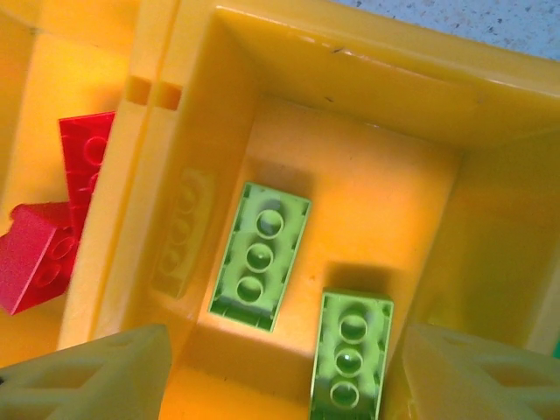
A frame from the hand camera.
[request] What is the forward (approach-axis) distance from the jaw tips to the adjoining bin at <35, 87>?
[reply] around 4.6 in
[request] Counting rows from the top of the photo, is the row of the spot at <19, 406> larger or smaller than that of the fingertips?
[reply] larger
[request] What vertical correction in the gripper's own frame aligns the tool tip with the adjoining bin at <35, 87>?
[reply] up 2.1 in
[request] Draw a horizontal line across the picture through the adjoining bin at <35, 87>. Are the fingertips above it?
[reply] no
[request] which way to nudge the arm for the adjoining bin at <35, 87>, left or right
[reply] left
